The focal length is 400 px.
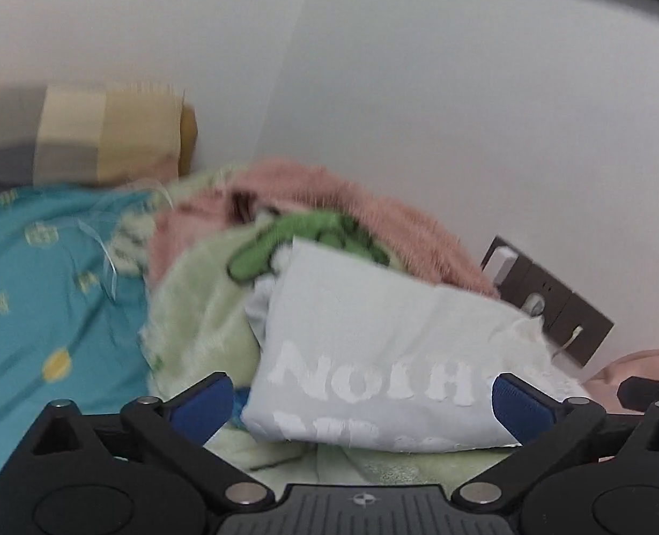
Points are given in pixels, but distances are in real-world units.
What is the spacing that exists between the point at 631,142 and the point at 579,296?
0.819ft

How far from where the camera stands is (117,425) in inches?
3.24

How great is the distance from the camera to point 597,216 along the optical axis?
0.491 metres

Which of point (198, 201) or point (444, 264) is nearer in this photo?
point (444, 264)

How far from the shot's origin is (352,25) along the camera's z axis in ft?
3.027

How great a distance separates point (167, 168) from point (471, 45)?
783 mm

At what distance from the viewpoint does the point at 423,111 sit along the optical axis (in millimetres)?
753

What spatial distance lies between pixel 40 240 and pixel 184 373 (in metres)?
0.512

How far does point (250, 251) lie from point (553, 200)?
45.7 cm

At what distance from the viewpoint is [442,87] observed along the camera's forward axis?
0.712 meters

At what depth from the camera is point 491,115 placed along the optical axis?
2.064 ft

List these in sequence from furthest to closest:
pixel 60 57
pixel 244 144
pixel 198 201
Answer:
pixel 244 144 → pixel 60 57 → pixel 198 201

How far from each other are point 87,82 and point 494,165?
3.562ft

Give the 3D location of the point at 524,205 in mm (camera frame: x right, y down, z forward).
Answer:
(314, -104, 589)

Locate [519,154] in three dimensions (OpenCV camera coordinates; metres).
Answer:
(0.310, -0.190, 0.591)

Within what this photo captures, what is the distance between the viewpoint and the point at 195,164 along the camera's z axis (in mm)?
1238

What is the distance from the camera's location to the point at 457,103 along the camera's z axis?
2.253 ft

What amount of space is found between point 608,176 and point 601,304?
0.193 m

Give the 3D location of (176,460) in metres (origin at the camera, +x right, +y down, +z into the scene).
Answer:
(-0.031, 0.037, 0.068)

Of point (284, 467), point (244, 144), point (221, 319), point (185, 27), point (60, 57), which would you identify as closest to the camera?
point (284, 467)

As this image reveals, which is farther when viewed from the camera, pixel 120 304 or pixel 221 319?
pixel 120 304

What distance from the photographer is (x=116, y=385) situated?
0.450 metres

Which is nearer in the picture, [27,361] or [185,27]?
[27,361]
